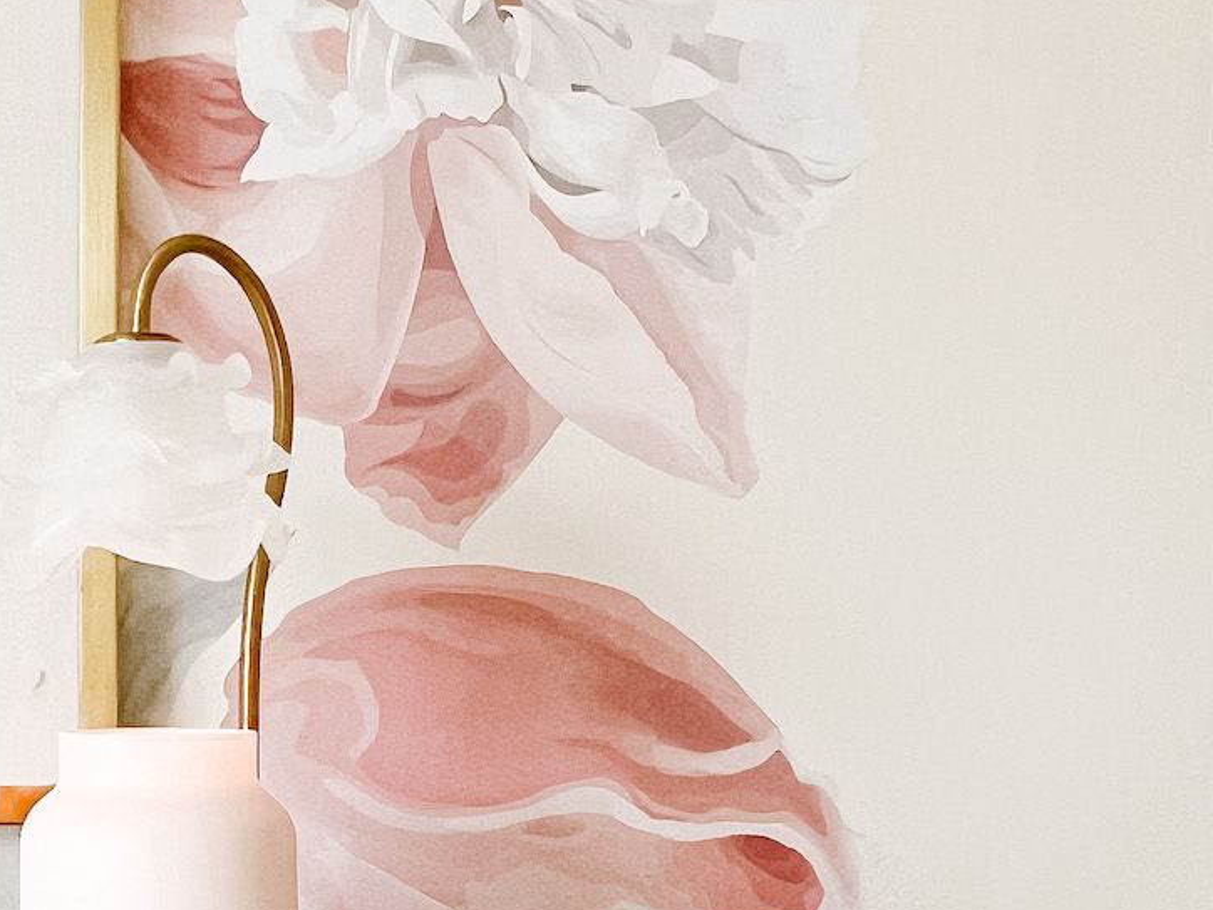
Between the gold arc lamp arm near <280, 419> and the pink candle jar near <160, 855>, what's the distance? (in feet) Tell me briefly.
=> Best guess: 0.7 ft.
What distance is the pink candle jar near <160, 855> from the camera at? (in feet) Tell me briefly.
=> Close to 4.4 ft.
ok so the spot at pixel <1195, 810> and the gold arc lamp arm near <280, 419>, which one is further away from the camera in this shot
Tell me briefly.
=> The spot at pixel <1195, 810> is further.
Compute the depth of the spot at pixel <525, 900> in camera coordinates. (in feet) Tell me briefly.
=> Maybe 5.3 ft.
